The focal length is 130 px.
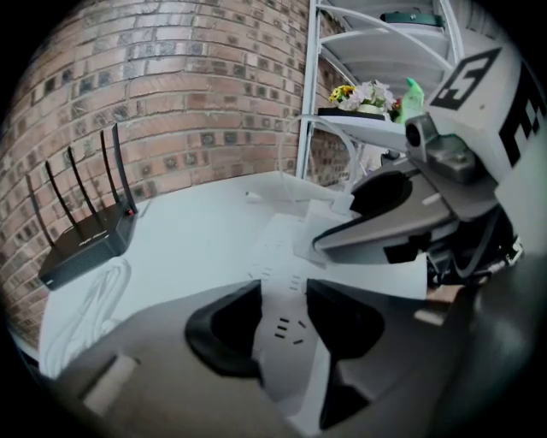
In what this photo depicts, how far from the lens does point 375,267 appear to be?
159 millimetres

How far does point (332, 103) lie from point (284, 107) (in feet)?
1.31

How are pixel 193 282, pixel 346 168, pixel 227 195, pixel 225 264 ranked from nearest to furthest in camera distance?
pixel 193 282 → pixel 225 264 → pixel 227 195 → pixel 346 168

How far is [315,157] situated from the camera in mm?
728

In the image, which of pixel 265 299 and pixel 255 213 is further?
pixel 255 213

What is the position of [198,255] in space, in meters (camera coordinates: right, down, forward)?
(-0.113, 0.054, 0.163)

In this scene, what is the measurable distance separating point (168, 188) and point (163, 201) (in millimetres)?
70

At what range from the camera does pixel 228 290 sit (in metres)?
0.07

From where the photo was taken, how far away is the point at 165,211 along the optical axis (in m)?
0.25

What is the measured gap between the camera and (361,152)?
1.09 meters

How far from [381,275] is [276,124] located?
597mm

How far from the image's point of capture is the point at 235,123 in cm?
37.4

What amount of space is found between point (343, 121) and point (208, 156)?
500mm

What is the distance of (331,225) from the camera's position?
10.5 cm

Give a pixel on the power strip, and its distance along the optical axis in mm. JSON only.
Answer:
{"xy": [288, 256], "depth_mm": 147}

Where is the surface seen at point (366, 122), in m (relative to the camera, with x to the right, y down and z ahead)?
(0.309, -0.332, 0.335)

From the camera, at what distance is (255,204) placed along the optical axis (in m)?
0.30

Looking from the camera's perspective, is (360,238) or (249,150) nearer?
(360,238)
